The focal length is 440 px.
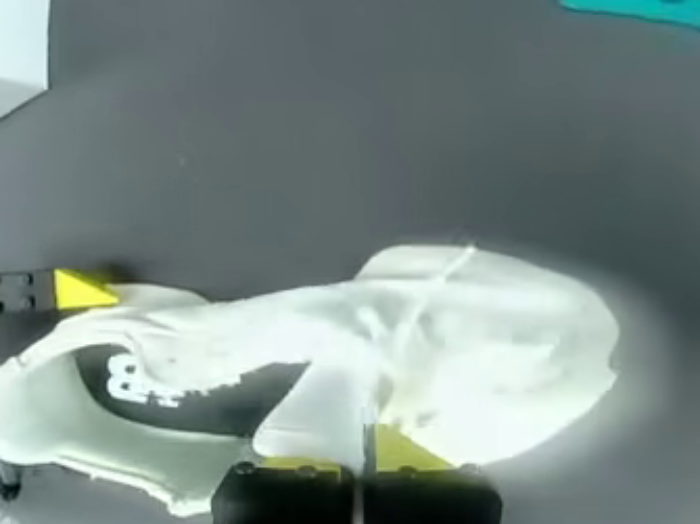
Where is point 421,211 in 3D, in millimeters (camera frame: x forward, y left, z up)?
(213, -34, 24)

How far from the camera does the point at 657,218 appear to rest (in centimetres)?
19.4

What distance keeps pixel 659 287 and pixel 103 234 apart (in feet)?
1.062

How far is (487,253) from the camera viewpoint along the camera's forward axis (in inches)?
7.78

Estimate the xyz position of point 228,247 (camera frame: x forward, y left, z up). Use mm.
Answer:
(229, 64, 8)

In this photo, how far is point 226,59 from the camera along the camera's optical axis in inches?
8.47

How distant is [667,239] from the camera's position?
195 millimetres

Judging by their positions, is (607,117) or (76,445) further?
(607,117)

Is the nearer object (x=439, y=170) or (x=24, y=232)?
(x=439, y=170)

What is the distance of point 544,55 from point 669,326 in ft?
0.541

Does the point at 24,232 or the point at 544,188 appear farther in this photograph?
the point at 24,232

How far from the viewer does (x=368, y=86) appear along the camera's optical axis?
0.208 meters

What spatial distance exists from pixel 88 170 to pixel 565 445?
33.0 cm

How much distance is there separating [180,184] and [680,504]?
39.2 cm

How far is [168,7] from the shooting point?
215mm

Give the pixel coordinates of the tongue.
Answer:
(329,410)

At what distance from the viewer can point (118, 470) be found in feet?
0.548

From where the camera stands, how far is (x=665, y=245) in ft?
0.641
